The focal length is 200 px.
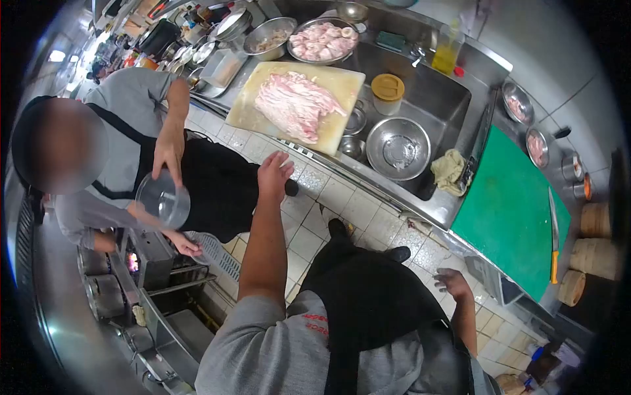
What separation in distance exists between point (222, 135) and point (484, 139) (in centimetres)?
195.3

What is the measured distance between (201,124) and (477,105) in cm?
226.5

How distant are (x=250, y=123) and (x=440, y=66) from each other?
717 mm

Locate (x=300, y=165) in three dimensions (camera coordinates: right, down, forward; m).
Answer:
(-0.115, -0.243, 1.486)

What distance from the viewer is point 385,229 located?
130.3 cm

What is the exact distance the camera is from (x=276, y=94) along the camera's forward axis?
61.0cm

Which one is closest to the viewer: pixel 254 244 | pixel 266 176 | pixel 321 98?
pixel 254 244

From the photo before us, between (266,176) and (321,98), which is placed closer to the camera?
(266,176)

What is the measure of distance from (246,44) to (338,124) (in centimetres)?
58.8

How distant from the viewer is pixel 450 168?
466 mm

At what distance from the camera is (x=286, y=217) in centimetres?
149.8

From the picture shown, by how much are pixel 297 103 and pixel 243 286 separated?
1.727 ft

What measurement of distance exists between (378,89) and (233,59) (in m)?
0.642

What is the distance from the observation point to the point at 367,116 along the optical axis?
0.852 m

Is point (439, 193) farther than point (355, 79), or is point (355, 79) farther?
point (355, 79)

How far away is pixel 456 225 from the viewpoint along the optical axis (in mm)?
458

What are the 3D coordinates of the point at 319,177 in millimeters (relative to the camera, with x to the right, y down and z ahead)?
(31, -148, 1455)

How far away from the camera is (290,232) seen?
1.469 meters

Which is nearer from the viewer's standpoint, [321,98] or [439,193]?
[439,193]

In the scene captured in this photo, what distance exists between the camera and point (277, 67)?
2.137ft

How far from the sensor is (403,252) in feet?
4.101

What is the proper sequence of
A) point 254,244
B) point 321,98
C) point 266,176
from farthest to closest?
point 321,98, point 266,176, point 254,244

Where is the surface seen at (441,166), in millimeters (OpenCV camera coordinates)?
(359, -90, 492)
